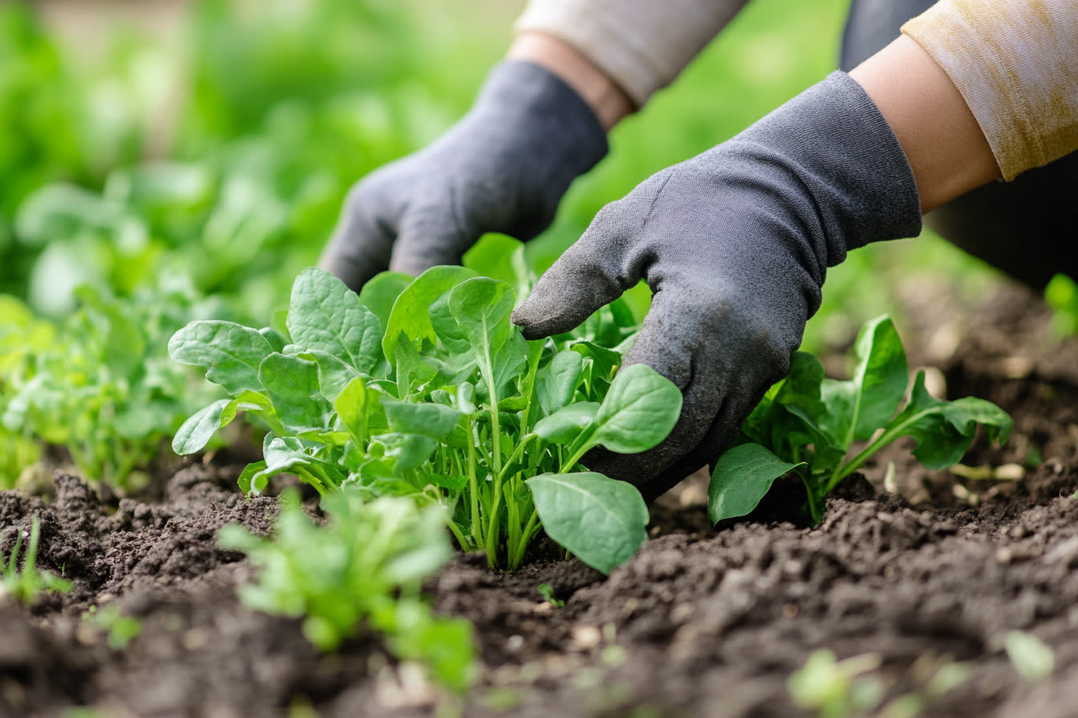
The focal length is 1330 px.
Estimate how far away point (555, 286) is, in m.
0.553
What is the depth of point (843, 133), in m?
0.571
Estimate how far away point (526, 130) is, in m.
0.744
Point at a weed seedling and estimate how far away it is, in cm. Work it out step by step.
Pixel: (844, 424)
Opposite edges: (715, 467), (995, 405)
Span in pixels = √((995 − 715)² + (467 − 405)²) = 287 px
Actual span ≈ 12.8 cm
Distance = focal length × actual span / span in pixels = 1330 × 12.8 / 287 = 59.3 cm
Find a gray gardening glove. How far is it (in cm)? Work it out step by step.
Pixel: (733, 263)
Opposite edges: (588, 463), (872, 104)
Span in pixels = √((872 − 588)² + (463 − 104)²) = 458 px
Actual span ≈ 19.2 cm
Distance = focal length × actual span / span in pixels = 1330 × 19.2 / 458 = 55.8 cm
